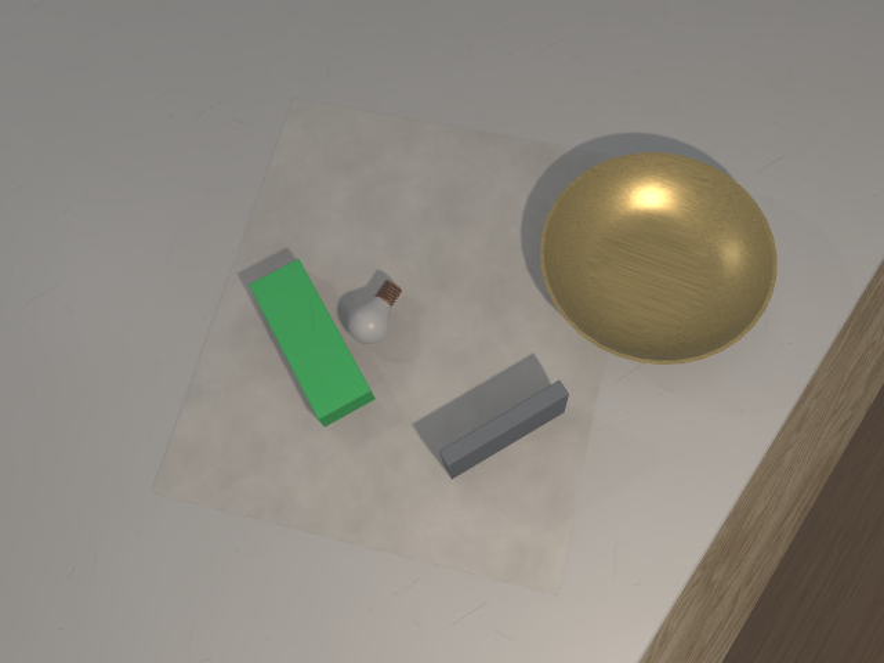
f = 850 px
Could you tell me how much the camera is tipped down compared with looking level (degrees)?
70°
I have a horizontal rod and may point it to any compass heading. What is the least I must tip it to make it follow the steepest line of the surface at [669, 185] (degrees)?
45°
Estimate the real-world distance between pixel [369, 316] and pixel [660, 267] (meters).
0.24 meters
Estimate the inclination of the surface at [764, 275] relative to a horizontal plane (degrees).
60°
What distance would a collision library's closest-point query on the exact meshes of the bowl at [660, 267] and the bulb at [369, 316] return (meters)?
0.11 meters
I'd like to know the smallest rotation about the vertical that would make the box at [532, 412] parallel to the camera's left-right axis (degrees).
30°
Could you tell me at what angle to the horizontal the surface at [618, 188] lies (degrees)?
45°
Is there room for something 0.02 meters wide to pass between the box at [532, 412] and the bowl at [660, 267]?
yes
